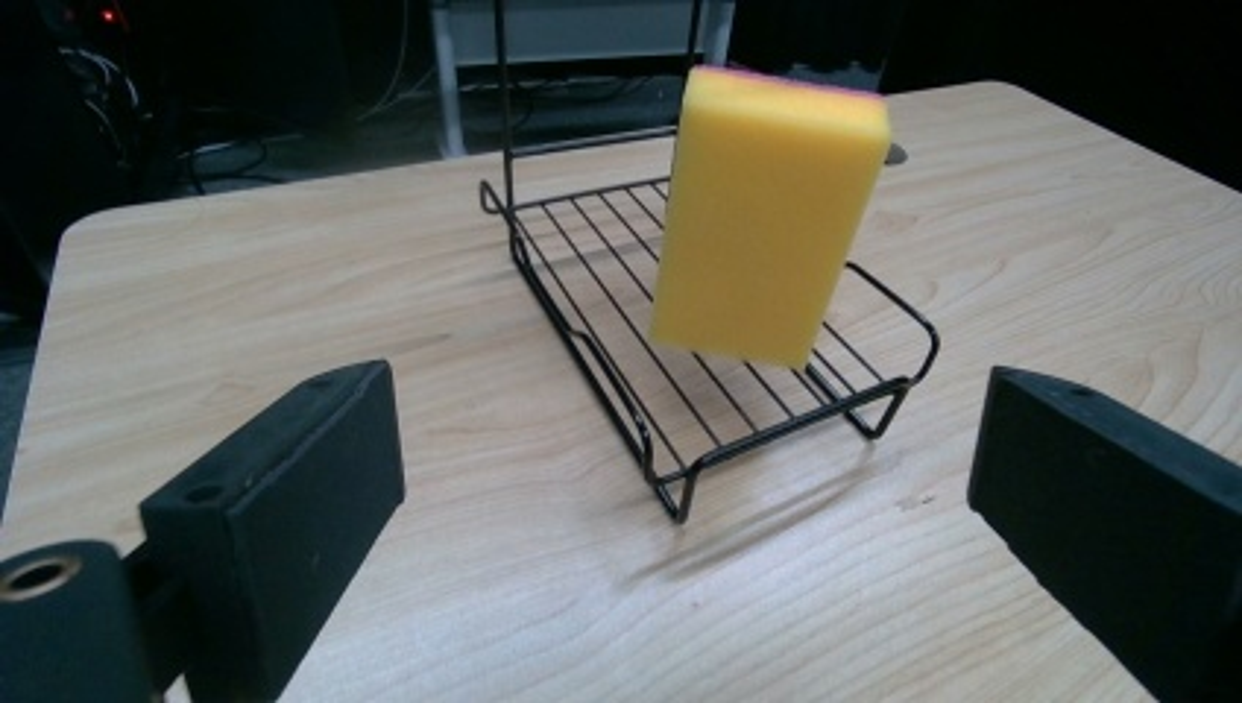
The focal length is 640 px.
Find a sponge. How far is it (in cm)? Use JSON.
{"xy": [783, 139], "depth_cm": 20.8}
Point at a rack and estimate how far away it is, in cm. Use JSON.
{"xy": [695, 408], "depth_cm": 30.3}
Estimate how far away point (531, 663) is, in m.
0.216
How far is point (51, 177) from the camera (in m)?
1.079
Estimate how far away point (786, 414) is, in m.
0.305
